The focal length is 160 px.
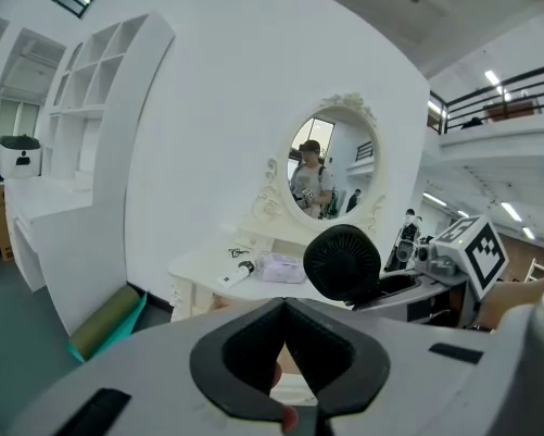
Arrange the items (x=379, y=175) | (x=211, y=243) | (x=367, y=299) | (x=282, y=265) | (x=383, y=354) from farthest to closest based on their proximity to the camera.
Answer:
1. (x=379, y=175)
2. (x=211, y=243)
3. (x=282, y=265)
4. (x=367, y=299)
5. (x=383, y=354)

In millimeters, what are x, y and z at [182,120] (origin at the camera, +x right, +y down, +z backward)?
(-499, -545, -779)

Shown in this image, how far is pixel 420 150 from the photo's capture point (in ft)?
2.28

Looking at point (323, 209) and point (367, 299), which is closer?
point (367, 299)

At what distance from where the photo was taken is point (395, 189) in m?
0.74

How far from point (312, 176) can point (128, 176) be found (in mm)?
1139

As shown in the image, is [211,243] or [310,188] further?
[310,188]

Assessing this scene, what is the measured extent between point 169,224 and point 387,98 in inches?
55.94

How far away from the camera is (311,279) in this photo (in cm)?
14.4

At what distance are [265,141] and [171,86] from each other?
2.335 ft

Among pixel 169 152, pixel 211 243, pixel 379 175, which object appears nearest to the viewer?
pixel 211 243

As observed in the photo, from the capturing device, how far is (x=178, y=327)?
6.1cm

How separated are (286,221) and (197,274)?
48.1 cm

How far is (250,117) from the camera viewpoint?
0.75 meters

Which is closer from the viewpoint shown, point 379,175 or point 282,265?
point 282,265

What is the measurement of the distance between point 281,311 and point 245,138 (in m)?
0.82

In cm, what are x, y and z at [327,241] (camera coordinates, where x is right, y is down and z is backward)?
(4.8, 2.1, -13.7)

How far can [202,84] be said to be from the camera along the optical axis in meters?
0.73

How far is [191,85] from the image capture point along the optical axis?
2.417 feet

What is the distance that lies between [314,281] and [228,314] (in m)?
0.09

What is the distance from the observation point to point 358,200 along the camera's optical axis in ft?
2.57

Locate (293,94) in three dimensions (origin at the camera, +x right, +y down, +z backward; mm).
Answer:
(104, -621, -704)

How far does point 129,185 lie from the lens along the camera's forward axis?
0.88 m
